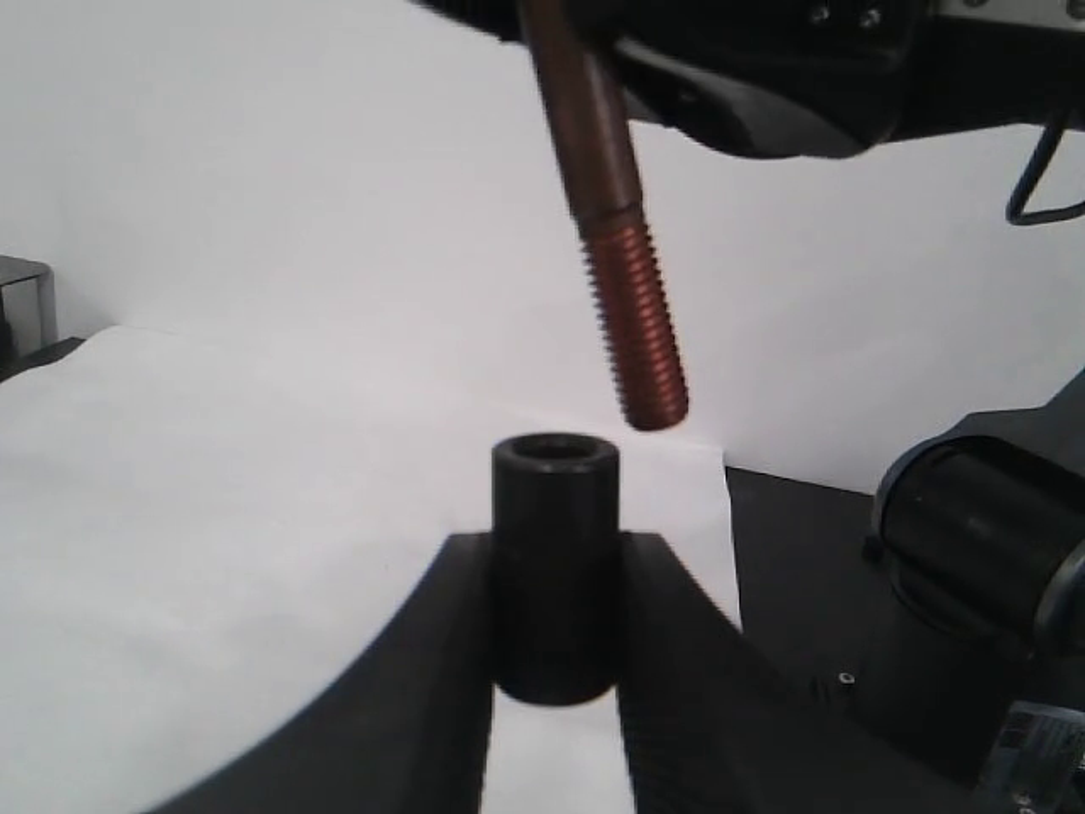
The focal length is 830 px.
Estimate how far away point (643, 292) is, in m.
0.12
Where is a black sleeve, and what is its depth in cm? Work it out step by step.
Location: (553, 501)
Edge pixels: (556, 433), (556, 704)
Size in pixels = 704 - 433 = 271 px
Physical size: about 3.6 cm
Depth = focal length * physical size / size in pixels = 830 * 3.6 / 271 = 11.0 cm
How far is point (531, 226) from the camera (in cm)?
69.2
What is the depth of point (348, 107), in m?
0.69
